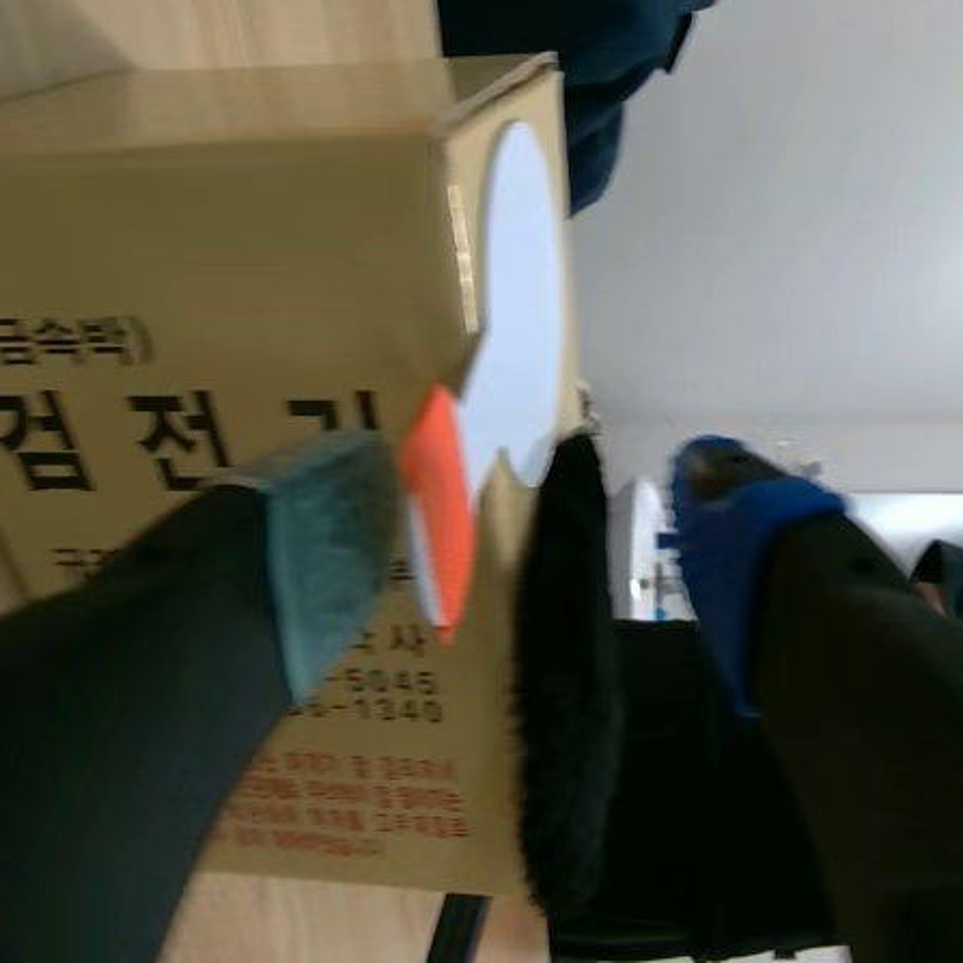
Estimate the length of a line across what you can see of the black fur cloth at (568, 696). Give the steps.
Actual size ≈ 10.7 cm
Edges: (560, 445), (576, 912)
Size in the image = √((576 − 560)² + (912 − 445)²) = 467 px
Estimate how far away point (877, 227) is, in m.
1.584
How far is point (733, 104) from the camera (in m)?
1.298
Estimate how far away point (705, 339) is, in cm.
206.5
